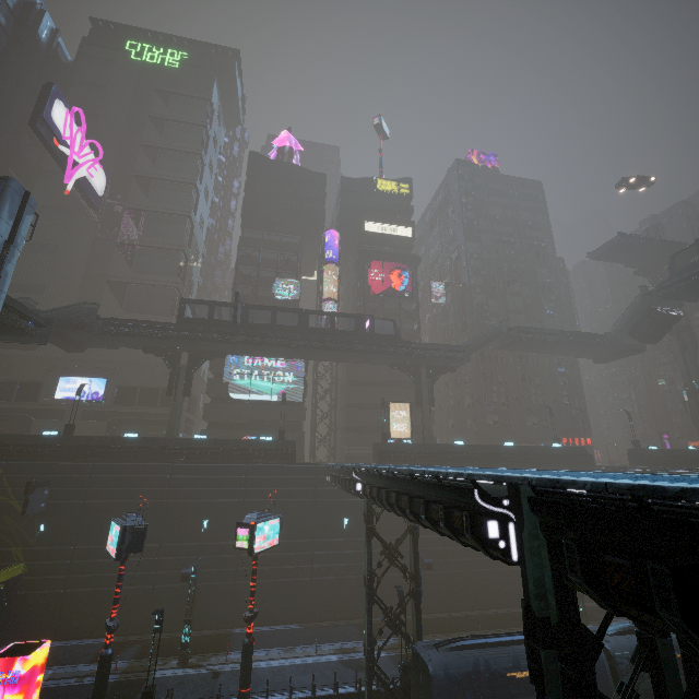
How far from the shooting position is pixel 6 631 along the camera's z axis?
24.0 m

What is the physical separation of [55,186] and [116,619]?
5865cm

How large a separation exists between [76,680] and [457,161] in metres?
73.5

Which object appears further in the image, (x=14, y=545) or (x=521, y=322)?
(x=521, y=322)

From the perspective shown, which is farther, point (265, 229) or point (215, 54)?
point (215, 54)

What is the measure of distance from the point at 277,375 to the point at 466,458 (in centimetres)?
2368

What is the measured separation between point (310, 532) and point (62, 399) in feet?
114

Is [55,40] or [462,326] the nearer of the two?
[462,326]

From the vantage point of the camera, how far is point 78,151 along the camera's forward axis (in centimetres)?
4409

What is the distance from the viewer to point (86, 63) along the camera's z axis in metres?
57.4

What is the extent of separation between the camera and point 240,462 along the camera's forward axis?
3064 cm

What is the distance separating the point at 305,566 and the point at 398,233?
4499cm

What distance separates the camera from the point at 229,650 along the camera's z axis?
77.7 ft

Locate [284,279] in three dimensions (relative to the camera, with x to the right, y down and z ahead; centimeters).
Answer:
(-859, -932, 4622)

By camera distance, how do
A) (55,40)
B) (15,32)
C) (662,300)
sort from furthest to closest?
(55,40) > (15,32) > (662,300)

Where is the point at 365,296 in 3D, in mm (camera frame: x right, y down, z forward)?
(2178, -7284, 48062)

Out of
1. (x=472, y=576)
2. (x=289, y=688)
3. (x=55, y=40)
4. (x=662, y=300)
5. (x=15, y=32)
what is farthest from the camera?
(x=55, y=40)

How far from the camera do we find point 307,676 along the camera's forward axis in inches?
824

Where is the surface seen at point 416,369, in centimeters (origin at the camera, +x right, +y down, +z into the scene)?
(771, 232, 4009)

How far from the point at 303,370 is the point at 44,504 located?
86.7 feet

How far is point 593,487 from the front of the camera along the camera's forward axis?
3957 millimetres

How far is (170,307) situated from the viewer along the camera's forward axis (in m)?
48.9

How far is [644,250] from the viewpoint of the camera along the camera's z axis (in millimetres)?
49375
